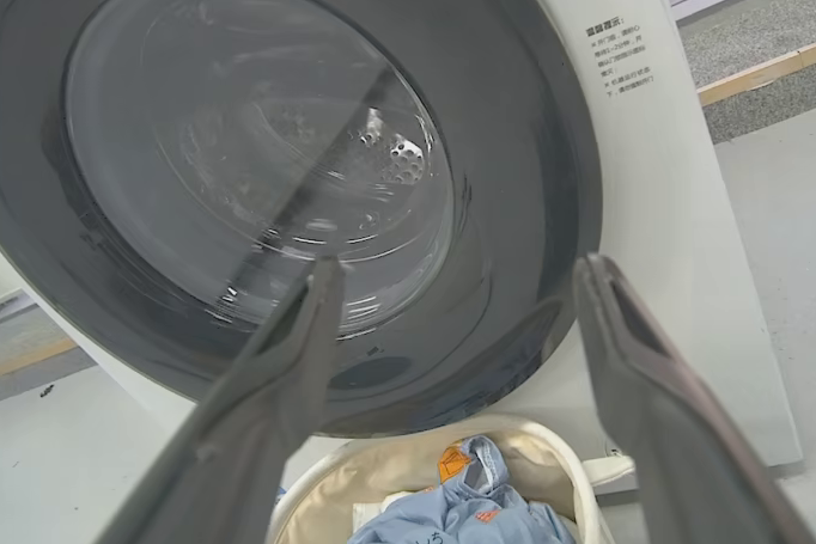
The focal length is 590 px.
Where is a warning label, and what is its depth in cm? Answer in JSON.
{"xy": [619, 48], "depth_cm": 33.4}
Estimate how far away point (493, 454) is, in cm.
45.7
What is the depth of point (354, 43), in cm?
37.1
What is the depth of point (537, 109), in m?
0.32
